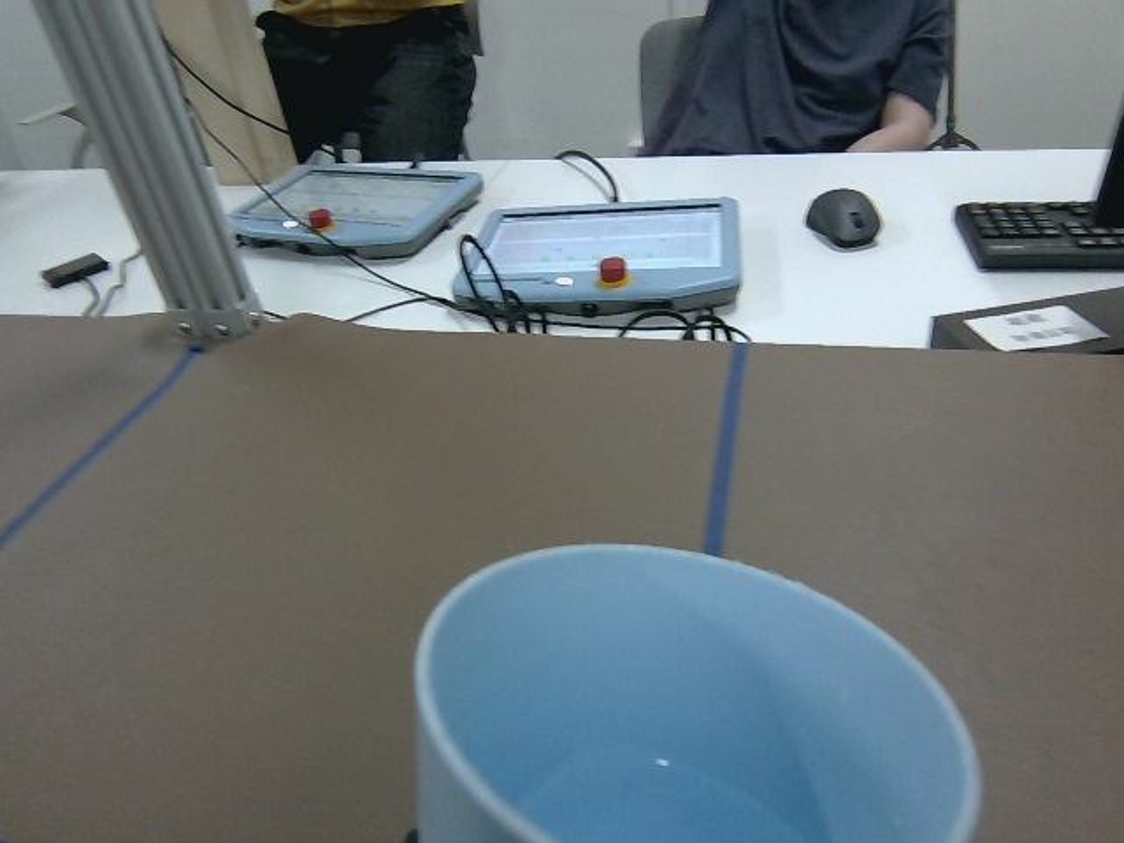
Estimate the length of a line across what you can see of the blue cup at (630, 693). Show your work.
Real span ≈ 10.6 cm
Opposite edges: (417, 693), (943, 693)
Apparent span = 943 − 417 = 526 px
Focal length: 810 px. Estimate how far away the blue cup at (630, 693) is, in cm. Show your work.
Depth = focal length × real span / apparent span = 810 × 10.6 / 526 = 16.3 cm
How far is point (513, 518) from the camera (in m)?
0.429
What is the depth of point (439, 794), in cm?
13.1
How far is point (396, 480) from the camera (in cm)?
46.3
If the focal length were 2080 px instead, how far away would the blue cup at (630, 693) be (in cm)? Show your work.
Depth = focal length × real span / apparent span = 2080 × 10.6 / 526 = 41.9 cm
